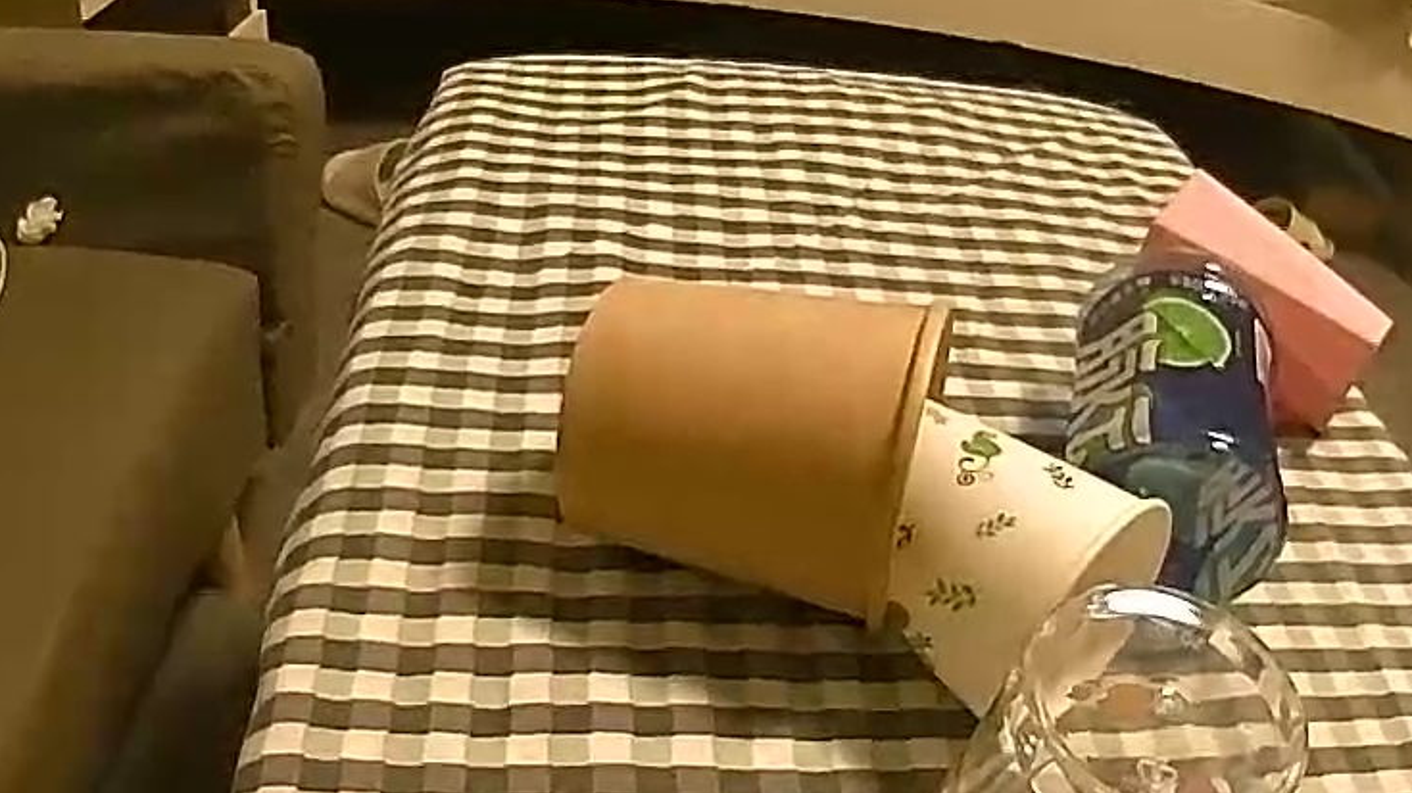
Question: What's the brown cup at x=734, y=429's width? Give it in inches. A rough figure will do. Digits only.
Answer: 3

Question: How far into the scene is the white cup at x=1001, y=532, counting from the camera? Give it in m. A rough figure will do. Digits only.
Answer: 0.27

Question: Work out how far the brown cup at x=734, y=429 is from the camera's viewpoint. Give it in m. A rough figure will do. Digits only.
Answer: 0.28

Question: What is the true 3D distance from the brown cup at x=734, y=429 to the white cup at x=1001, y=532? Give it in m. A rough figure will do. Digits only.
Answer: 0.07

